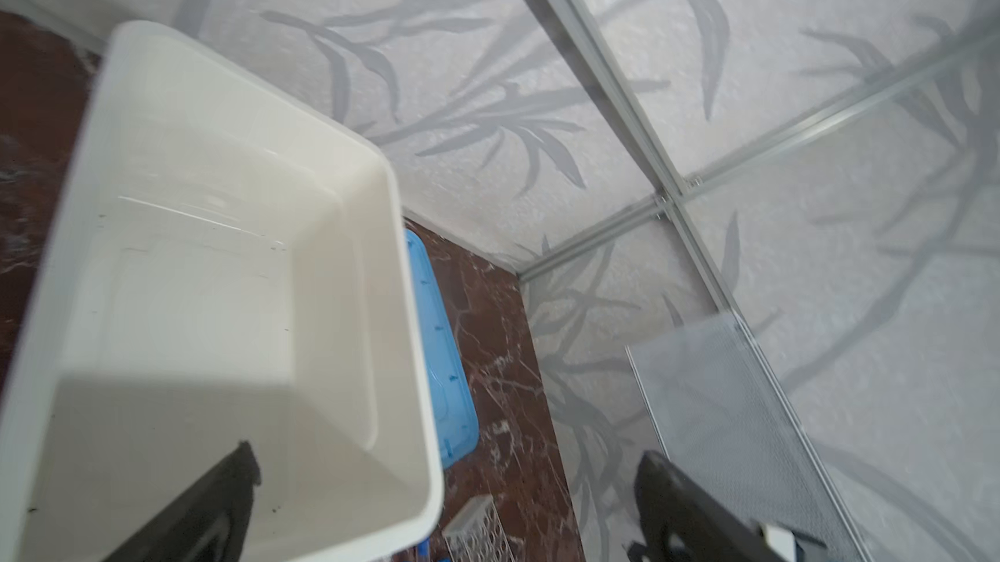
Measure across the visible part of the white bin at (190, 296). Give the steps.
True size ≈ 23.9 cm
Opposite edges: (30, 305), (433, 422)
Apparent size = √((433 − 30)² + (422 − 305)²) = 420 px
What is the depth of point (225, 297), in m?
0.398
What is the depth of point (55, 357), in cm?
16.2
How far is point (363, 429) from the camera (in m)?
0.330
